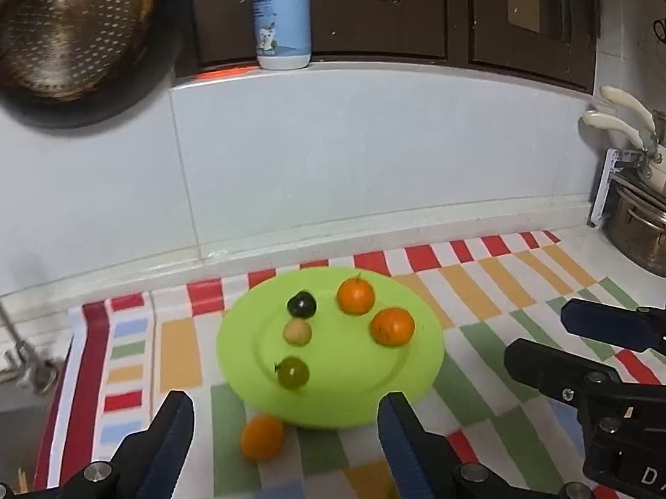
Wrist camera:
To be at the curved faucet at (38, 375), must the pan at (93, 39) go farther from the camera or closer to it? Answer: Farther
Picture-wise, is the curved faucet up or down from the pan at (93, 39)? Answer: Down
Is a finger opening of 27 millimetres too small for the small orange at (394, 325)? Yes or no? Answer: Yes
